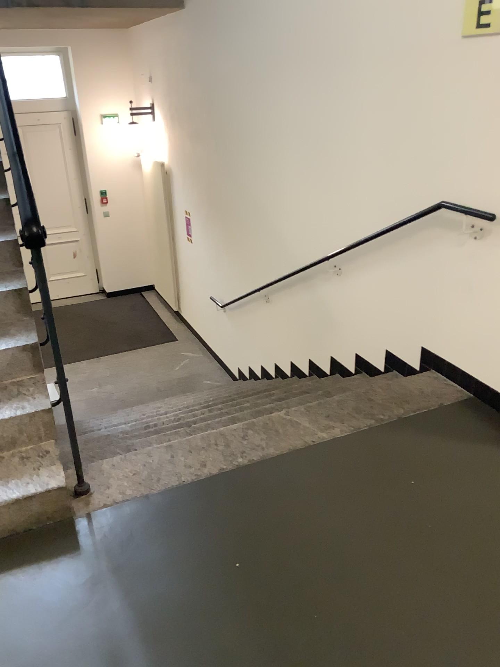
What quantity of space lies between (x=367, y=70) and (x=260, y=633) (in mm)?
2716

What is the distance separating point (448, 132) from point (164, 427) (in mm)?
2039

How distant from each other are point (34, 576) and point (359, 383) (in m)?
1.86

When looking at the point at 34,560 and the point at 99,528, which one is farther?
the point at 99,528

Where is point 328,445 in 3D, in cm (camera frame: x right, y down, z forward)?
(34, 52, 240)

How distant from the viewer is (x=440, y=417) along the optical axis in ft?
8.41

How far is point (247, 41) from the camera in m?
4.24

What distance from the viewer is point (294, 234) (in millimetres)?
4086

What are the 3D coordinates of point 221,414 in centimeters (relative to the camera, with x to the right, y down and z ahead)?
(-15, 49, 310)

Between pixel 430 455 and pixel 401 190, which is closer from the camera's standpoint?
pixel 430 455

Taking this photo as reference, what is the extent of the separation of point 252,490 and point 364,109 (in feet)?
7.02

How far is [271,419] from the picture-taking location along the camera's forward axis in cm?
265

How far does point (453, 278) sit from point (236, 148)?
2.68 m

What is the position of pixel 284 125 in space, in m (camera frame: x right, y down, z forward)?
(0.25, -1.43, 3.92)

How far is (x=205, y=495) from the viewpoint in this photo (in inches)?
83.6

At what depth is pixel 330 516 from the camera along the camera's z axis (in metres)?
2.00

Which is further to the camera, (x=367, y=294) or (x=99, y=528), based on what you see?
(x=367, y=294)

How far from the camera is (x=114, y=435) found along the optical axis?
292cm

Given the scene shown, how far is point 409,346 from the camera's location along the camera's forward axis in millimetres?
3109

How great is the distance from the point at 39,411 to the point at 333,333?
7.24 feet

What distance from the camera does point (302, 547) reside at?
6.13ft

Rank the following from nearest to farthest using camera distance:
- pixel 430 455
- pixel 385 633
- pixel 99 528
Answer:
pixel 385 633 < pixel 99 528 < pixel 430 455

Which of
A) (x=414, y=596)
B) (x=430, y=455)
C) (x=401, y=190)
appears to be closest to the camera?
(x=414, y=596)
